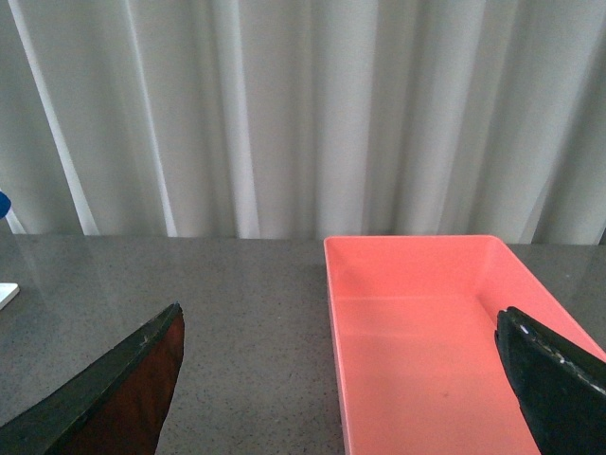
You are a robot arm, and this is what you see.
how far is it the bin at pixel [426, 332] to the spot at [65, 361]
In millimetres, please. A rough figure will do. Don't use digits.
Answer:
four hundred fifty-five millimetres
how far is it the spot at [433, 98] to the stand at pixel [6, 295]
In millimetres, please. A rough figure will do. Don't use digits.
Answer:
seven hundred ten millimetres
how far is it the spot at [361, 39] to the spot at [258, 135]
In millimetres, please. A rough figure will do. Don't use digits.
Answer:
two hundred eight millimetres
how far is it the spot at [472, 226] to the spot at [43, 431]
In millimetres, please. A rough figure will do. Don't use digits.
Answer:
seven hundred forty-nine millimetres
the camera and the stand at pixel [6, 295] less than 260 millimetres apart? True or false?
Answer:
false
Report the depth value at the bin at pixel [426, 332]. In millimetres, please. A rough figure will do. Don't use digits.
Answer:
four hundred ninety-four millimetres
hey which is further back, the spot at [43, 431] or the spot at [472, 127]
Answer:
the spot at [472, 127]
